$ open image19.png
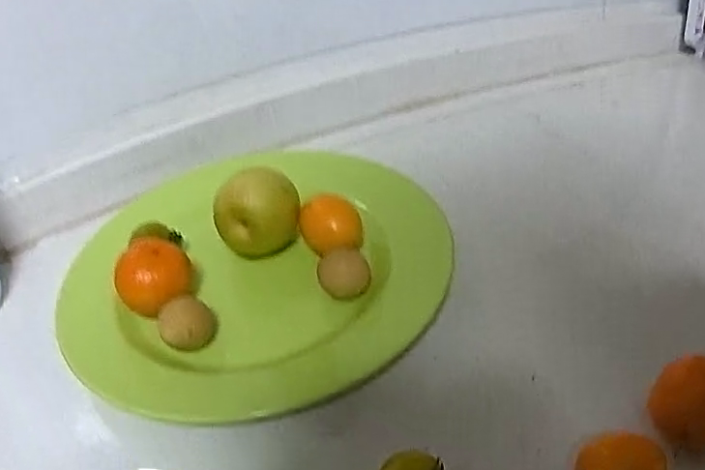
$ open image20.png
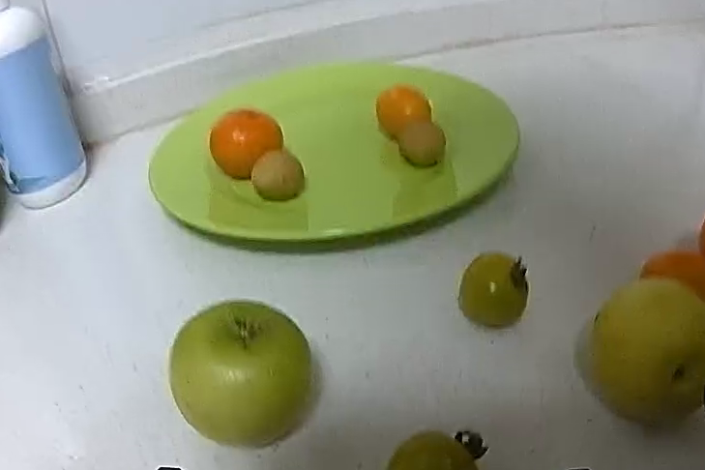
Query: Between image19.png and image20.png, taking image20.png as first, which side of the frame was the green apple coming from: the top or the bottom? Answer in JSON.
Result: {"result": "the bottom"}
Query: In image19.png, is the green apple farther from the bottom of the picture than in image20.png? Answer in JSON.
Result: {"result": "yes"}
